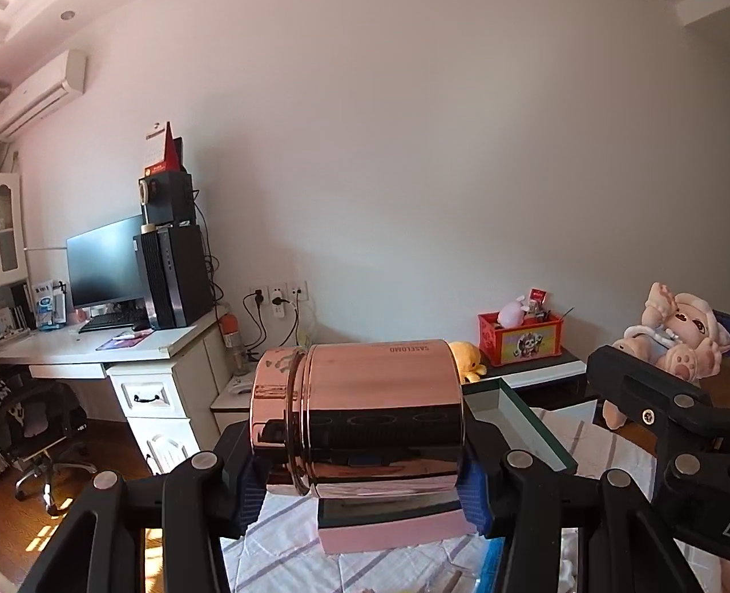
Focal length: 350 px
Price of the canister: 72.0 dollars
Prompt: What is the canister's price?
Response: 72.0 dollars

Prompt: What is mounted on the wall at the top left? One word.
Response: Conditioner

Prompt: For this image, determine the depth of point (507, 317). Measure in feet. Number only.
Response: 4.5

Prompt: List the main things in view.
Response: Metallic canister, gripper, boxes, plush toys, desk, monitor, computer tower, office chair, air conditioner

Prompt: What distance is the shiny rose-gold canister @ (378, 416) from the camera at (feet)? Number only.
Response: 0.3

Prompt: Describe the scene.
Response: A gripper holds a shiny rose-gold cylinder above a table with a striped white cloth and open boxes. Behind it are a red bin and plush toys near a plain wall. On the left is a white desk with a monitor and a black computer tower.

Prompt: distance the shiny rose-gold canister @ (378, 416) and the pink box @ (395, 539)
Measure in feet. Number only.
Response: 1.0

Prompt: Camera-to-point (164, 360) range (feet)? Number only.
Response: 3.2

